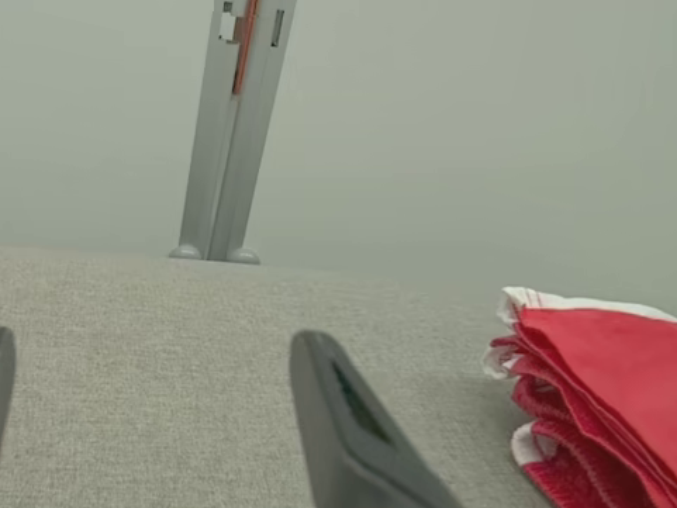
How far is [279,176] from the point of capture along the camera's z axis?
79.1 centimetres

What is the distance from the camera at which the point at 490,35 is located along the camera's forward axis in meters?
0.800

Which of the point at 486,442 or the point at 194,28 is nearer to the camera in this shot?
the point at 486,442

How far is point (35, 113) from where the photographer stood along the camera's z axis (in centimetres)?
66.7

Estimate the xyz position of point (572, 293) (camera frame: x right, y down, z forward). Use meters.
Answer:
(0.285, 0.053, 0.989)

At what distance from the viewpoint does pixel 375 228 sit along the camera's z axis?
2.822 ft

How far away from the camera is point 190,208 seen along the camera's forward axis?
772 mm

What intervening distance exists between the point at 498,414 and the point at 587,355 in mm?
57

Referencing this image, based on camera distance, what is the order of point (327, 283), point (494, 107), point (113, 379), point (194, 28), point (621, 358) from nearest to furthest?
point (113, 379) → point (621, 358) → point (327, 283) → point (194, 28) → point (494, 107)

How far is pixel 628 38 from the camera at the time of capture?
2.804 feet

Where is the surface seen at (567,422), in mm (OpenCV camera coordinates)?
(90, 69, 312)

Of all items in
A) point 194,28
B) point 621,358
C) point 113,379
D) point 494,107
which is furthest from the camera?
point 494,107

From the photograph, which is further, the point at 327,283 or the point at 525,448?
the point at 327,283

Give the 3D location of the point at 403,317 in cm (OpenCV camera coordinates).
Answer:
(3.8, 3.9, 44.7)

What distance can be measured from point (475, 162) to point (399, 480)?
2.642 ft

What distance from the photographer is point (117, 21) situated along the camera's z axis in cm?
66.0

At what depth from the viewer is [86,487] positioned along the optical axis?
24.2 centimetres

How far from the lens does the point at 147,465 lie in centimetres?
26.1

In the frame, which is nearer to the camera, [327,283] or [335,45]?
[327,283]

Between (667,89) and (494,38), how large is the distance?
0.222m

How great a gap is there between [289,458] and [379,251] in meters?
0.595

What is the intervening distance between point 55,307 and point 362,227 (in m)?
0.534

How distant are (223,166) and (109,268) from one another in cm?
35.7
